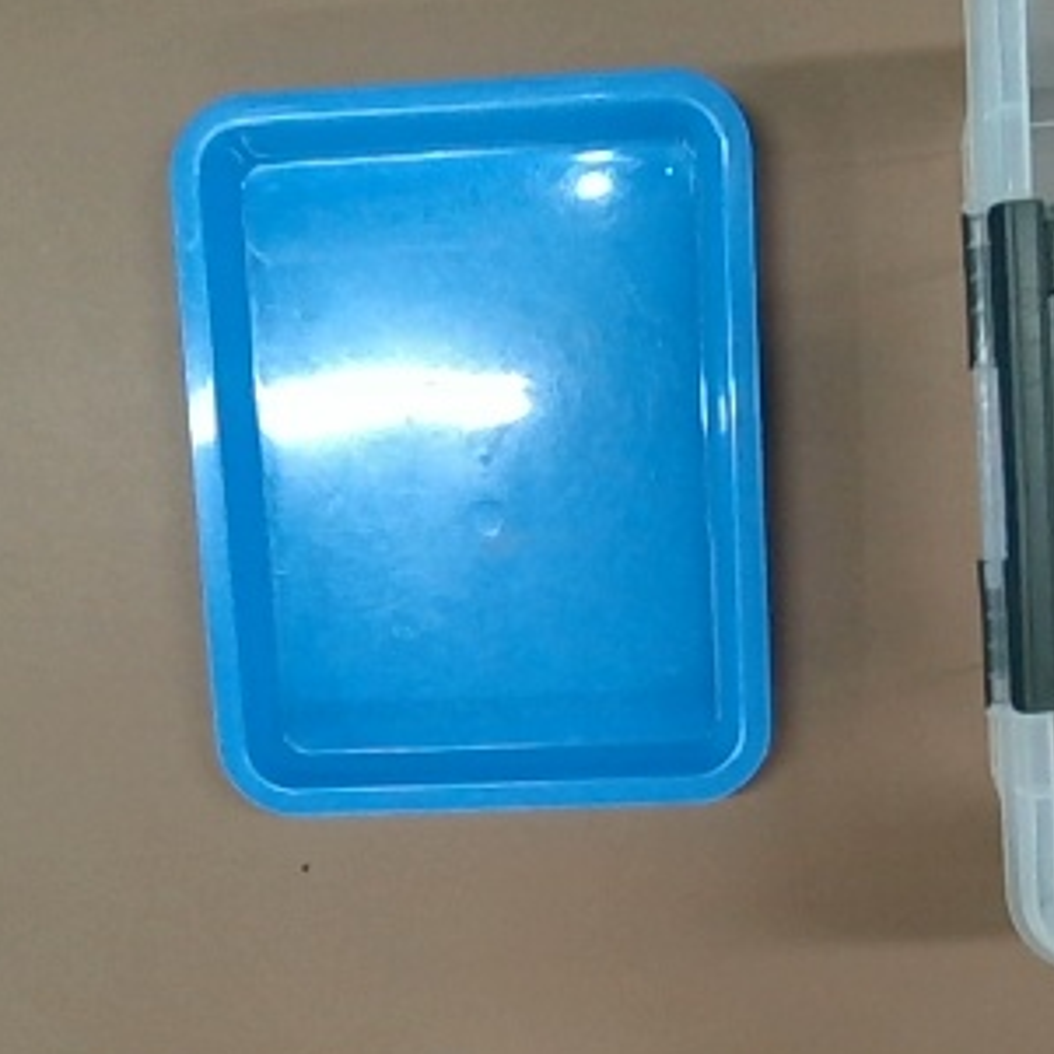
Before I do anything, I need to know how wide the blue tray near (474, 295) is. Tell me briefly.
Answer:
I'd put it at 0.261m.
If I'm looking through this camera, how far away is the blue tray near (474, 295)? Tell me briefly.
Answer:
The blue tray near (474, 295) sits about 0.640m away.
